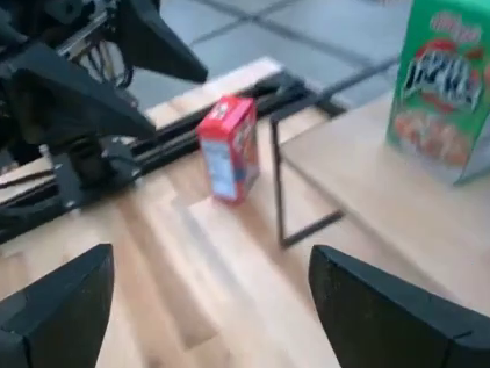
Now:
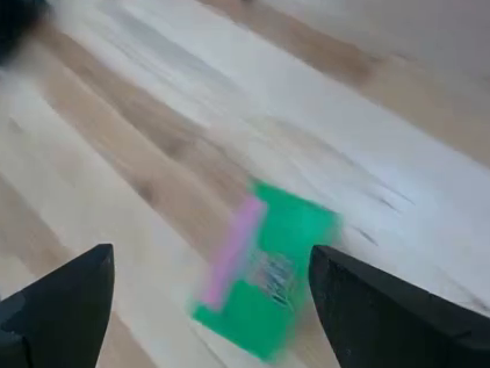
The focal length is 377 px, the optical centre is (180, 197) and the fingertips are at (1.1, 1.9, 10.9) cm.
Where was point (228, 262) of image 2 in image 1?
out of view
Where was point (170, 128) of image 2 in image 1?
[191, 319]
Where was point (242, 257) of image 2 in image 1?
out of view
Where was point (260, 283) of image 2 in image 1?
out of view
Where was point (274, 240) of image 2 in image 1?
out of view
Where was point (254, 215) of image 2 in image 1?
out of view
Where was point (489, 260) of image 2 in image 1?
out of view
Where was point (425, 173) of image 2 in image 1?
out of view
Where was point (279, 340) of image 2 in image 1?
out of view
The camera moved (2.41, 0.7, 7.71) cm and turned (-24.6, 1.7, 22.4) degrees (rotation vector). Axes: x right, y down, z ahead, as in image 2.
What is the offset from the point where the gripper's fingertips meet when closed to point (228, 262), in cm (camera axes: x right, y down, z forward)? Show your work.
Match in image 1: out of view, so can't triangulate
Estimated depth ≈ 17.2 cm
Right of the camera = (x - centre x) × depth / focal length = (228 - 180) × 17.2 / 377 = 2.2 cm
Down from the camera = (y - centre y) × depth / focal length = (262 - 197) × 17.2 / 377 = 3.0 cm
From the fingertips = (right, down, depth) - fingertips = (2.2, 3.0, 17.2) - (1.1, 1.9, 10.9) = (1.1, 1.1, 6.3) cm
If I closed now, would that point be between the fingertips? no
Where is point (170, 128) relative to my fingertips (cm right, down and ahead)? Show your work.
Match in image 1: (191, 319)
Lens distortion: small
Without the rotation = (191, 319) rotated by (24.6, -1.7, -22.4) degrees = (193, 146)
Shift in x = 193 - 170 = 23 px
Pixels from centre = 193 - 180 = 13 px
Depth = (focal length × move right - pixels from centre × move ahead) / shift = (377 × 2.41 - 13 × 7.71) / 23 = (908.57 - 100.23) / 23 = 808.34 / 23 = 35.1 cm
Right of the camera = (x - centre x) × depth / focal length = (170 - 180) × 35.1 / 377 = -0.9 cm
Down from the camera = (y - centre y) × depth / focal length = (128 - 197) × 35.1 / 377 = -6.4 cm
From the fingertips = (right, down, depth) - fingertips = (-0.9, -6.4, 35.1) - (1.1, 1.9, 10.9) = (-2.0, -8.3, 24.2) cm
If I closed now, would that point be between the fingertips? no
